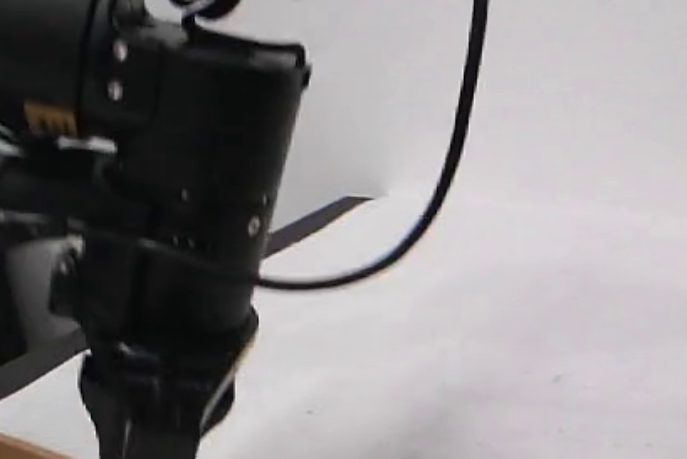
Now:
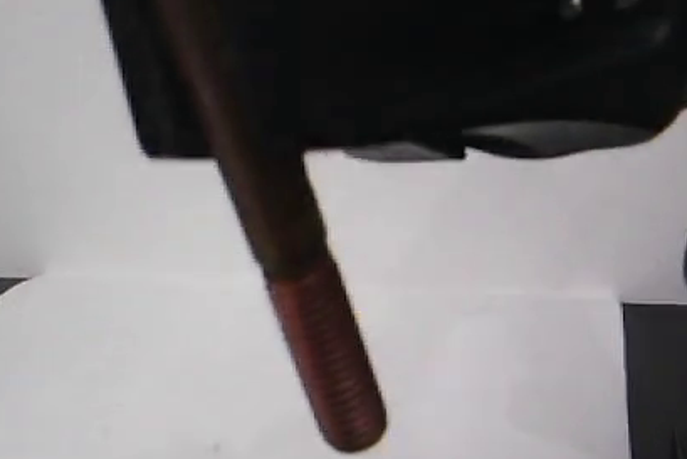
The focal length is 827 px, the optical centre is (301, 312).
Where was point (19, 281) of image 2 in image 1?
[364, 201]
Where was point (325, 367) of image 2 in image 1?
moved
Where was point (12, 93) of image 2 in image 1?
[375, 12]
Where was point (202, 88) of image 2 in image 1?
moved
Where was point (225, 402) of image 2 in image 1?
[571, 336]
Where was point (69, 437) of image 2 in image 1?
[410, 353]
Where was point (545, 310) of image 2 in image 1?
out of view
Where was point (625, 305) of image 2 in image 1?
out of view
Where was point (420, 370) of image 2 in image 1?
out of view
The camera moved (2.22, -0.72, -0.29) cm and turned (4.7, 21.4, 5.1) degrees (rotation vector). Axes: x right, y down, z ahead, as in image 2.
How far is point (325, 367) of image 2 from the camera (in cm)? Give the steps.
Match in image 1: it moved, so can't triangulate
Depth ~ 11.4 cm
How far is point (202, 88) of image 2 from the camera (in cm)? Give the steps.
Match in image 1: it moved, so can't triangulate
Depth ~ 9.4 cm
